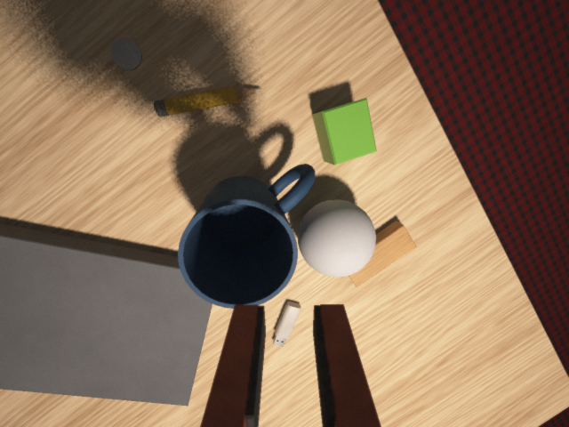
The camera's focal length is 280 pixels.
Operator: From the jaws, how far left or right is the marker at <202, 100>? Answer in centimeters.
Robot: 6.8 left
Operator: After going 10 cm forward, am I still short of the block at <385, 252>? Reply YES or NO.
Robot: YES
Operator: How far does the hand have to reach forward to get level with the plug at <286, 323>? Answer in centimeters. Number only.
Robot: 12.9
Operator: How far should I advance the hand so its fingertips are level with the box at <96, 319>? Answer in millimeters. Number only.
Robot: 100
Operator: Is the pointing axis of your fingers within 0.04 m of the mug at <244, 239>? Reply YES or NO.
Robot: NO
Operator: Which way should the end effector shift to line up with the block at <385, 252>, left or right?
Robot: right
